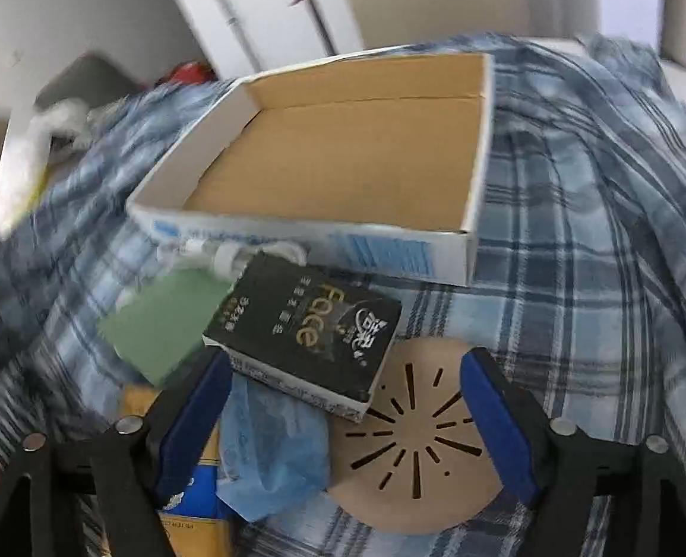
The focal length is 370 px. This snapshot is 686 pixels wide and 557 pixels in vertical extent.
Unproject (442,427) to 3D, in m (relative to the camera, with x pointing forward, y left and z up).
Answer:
(0.126, -0.037, -0.056)

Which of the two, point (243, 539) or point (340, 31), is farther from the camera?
point (340, 31)

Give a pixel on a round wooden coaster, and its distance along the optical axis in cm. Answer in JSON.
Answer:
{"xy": [419, 452], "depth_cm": 12.3}

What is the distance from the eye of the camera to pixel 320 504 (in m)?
0.135

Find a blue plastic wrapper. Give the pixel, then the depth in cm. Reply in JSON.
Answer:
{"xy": [267, 446], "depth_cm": 11.7}

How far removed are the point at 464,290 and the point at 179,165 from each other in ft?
0.805

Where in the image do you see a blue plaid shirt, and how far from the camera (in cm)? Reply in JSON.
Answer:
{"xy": [612, 226], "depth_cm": 15.7}

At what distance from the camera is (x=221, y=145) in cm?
31.4

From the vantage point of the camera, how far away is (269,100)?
33.1cm

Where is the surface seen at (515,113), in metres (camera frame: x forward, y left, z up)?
(0.232, -0.131, 0.123)

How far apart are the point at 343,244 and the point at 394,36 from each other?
1025 millimetres

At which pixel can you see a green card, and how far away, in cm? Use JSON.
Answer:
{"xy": [154, 327], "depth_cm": 18.1}

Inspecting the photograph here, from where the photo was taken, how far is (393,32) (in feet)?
2.926

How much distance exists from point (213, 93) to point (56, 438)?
44.0cm

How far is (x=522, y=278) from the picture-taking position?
0.540 feet

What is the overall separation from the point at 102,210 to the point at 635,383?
440 mm

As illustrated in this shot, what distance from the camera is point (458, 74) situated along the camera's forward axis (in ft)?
0.802

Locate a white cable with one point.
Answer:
(231,256)

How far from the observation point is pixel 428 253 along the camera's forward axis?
157 mm

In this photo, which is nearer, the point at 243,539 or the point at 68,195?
the point at 243,539

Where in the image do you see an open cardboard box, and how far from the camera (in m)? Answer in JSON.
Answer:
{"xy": [344, 149], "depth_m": 0.262}

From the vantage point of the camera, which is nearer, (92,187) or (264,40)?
(92,187)

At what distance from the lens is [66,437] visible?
16.4 cm
